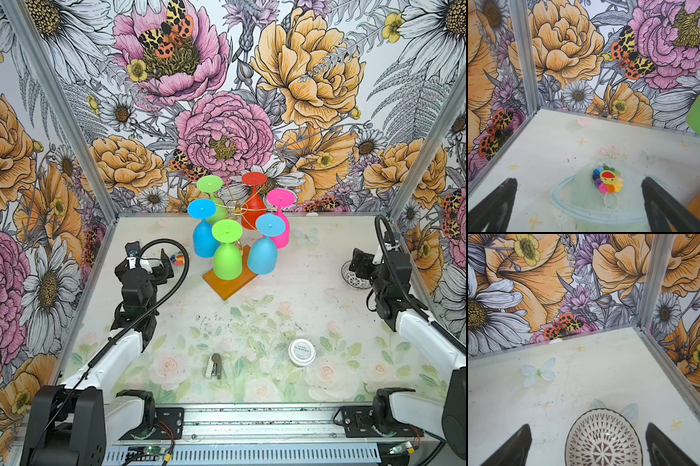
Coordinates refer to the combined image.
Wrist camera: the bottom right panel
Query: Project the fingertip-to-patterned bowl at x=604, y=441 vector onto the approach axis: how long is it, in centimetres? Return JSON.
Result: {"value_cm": 8.7}
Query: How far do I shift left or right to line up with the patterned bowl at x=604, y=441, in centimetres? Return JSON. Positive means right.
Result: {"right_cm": 3.2}
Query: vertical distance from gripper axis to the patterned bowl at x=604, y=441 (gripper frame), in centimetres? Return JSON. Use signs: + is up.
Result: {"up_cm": -14.9}
